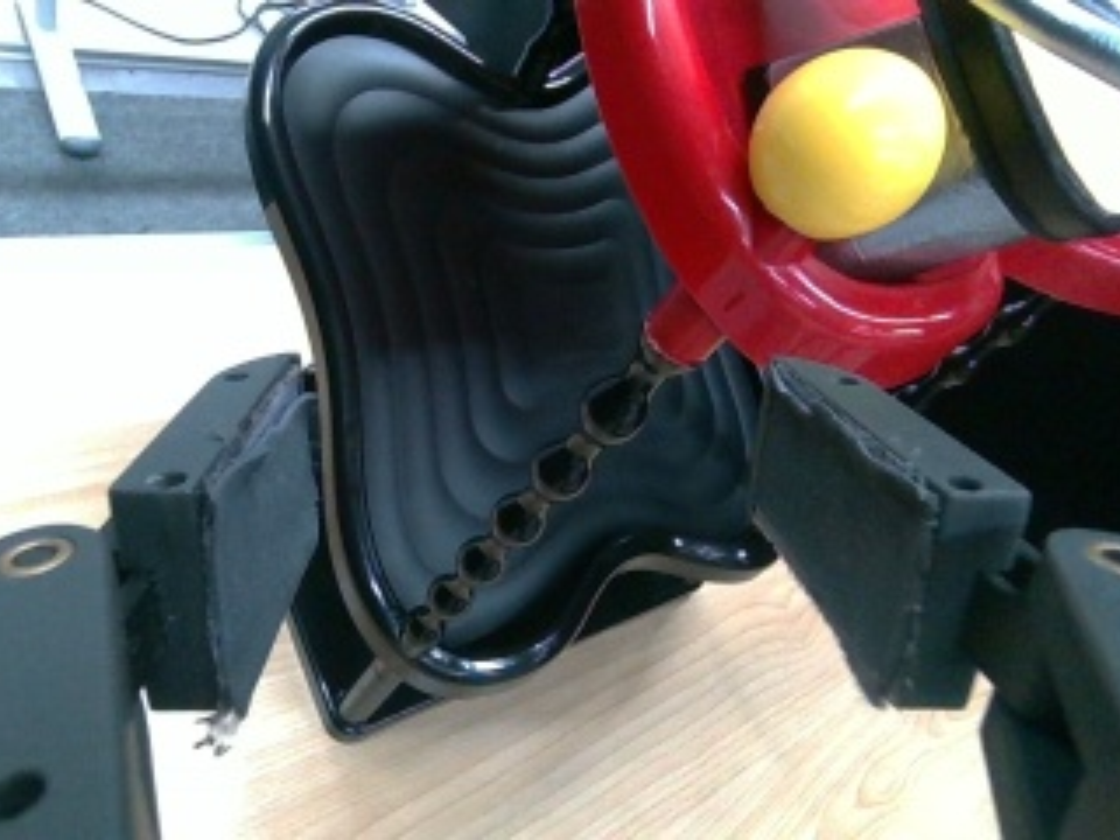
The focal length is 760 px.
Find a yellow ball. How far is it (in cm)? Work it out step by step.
Position in the image: (848, 124)
Edges: (847, 50), (847, 236)
Span in the image = 236 - 50 = 186 px
Actual span ≈ 3.1 cm
Distance from the camera = focal length · actual span / span in the image = 760 · 3.1 / 186 = 12.7 cm
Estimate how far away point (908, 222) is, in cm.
14.6
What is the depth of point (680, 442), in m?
0.420
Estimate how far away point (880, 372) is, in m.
0.161
